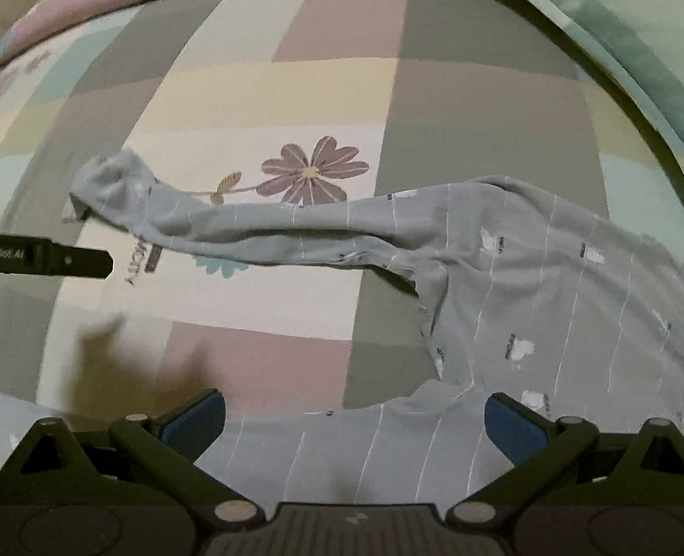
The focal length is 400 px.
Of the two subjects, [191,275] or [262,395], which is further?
[191,275]

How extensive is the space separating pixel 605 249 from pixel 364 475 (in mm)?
287

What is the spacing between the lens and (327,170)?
39.3 cm

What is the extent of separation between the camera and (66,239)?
1.354 ft

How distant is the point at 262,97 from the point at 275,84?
0.083 feet

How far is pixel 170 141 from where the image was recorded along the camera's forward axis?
44.8cm

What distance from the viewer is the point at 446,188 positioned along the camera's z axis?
35.9cm

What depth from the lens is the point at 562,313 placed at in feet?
0.974

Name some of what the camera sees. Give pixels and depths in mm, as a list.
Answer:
- printed purple flower [313,172]: 395 mm
- bed [283,89]: 456 mm

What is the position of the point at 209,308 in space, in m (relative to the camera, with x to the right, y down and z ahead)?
(-0.119, 0.026, 0.350)

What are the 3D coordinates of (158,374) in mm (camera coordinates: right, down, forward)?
(-165, 84, 330)

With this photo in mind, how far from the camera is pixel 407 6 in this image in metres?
0.513

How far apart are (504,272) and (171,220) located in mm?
315

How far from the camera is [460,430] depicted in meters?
0.271

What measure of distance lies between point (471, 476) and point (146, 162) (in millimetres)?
476

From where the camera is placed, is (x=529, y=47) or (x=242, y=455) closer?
(x=242, y=455)

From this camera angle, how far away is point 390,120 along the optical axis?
1.342 ft

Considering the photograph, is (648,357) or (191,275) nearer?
(648,357)
